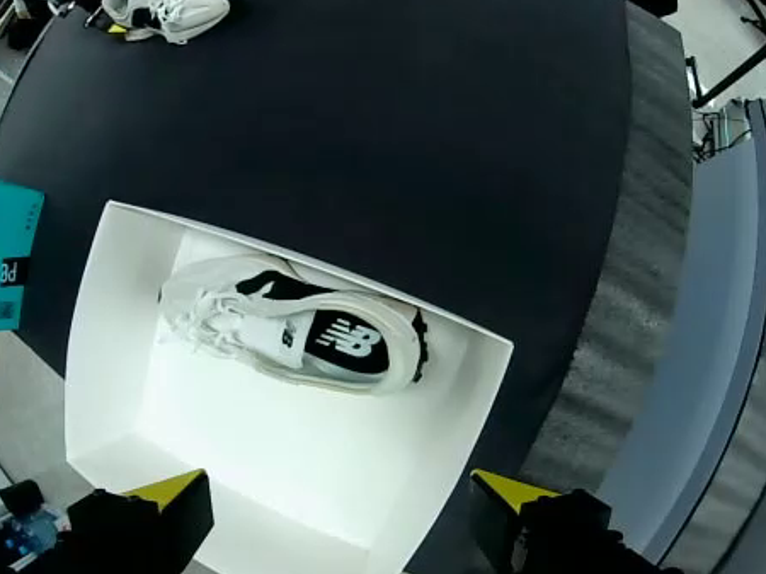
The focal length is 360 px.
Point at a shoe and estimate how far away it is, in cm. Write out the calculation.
Location: (244, 307)
Opposite edges: (276, 375), (308, 283)
Apparent size = sqrt((308 - 276)^2 + (375 - 283)^2) = 97 px
Physical size: about 8.7 cm
Distance = focal length * physical size / apparent size = 360 * 8.7 / 97 = 32.3 cm
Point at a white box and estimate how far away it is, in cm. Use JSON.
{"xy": [334, 484], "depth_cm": 40.0}
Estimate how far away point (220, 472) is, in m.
0.43
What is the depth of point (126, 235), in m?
0.32
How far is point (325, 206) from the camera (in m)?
0.38
